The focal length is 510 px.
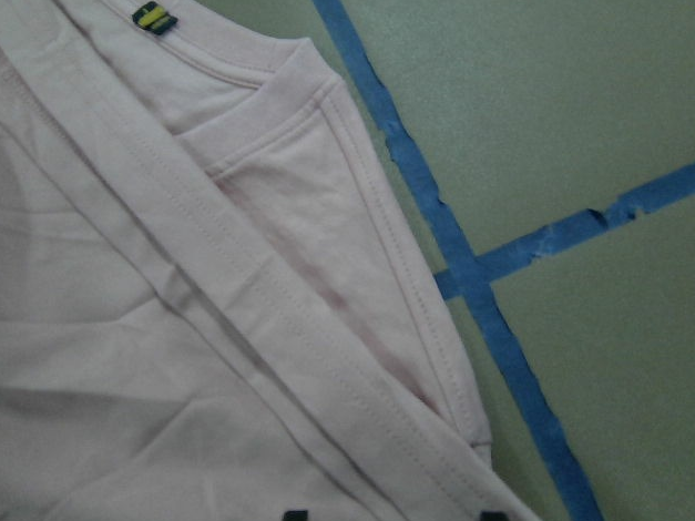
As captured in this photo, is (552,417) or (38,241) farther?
(38,241)

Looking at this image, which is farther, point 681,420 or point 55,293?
point 55,293

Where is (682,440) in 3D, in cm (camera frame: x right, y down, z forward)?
(10.1, 5.4, 15.4)

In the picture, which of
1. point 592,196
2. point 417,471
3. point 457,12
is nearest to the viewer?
point 417,471

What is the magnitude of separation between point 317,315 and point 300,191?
4.5 centimetres

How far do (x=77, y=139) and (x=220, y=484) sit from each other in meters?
0.137

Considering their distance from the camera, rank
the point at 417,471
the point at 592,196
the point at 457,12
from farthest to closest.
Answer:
the point at 457,12 > the point at 592,196 > the point at 417,471

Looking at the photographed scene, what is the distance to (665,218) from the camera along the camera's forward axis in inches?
6.72

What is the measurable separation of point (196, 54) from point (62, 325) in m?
0.114

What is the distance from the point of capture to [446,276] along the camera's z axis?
0.173m

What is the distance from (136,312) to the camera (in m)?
0.177

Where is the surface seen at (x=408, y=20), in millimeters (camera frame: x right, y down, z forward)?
(24, -94, 200)

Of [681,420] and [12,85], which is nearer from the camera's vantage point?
[681,420]

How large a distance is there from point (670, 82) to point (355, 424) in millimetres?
164

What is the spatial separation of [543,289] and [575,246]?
0.019 metres

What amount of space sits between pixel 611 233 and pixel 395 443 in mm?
100

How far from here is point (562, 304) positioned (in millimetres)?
167

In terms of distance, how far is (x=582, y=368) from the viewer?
0.528 feet

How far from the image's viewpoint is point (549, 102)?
18.6 cm

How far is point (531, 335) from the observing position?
0.541ft

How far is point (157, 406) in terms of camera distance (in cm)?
16.7

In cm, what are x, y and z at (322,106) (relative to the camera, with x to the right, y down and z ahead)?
(-1.0, -5.7, 19.2)

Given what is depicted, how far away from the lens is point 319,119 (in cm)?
19.0
